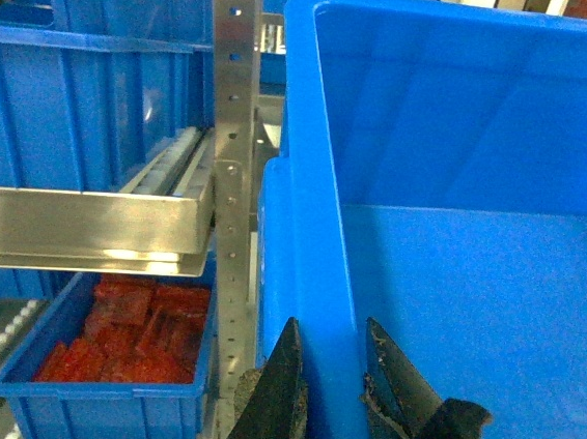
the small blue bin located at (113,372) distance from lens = 88.5 centimetres
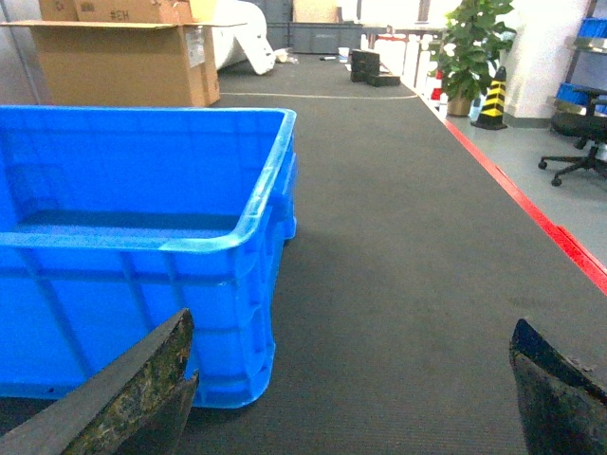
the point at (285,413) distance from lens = 31.7 centimetres
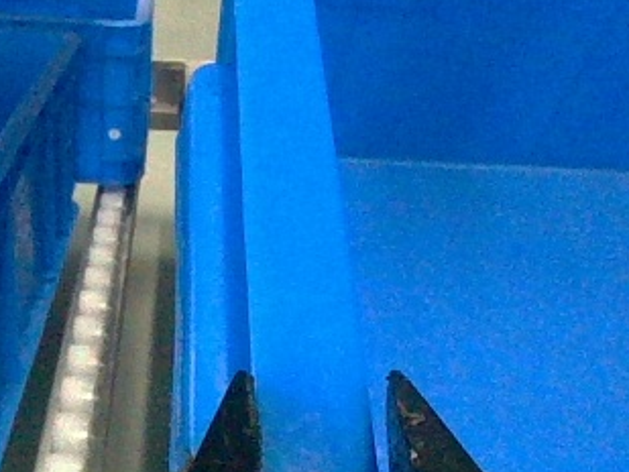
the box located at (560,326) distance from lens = 31.4 centimetres
